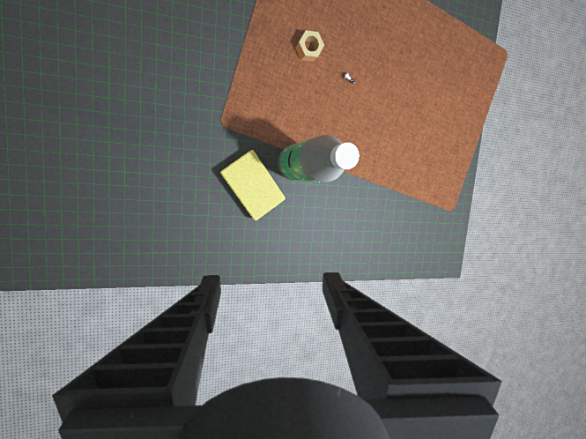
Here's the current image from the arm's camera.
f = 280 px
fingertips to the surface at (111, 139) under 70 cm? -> Yep
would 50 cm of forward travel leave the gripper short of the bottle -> Nope
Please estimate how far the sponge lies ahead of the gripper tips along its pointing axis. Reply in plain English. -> Roughly 32.7 cm ahead of the tips.
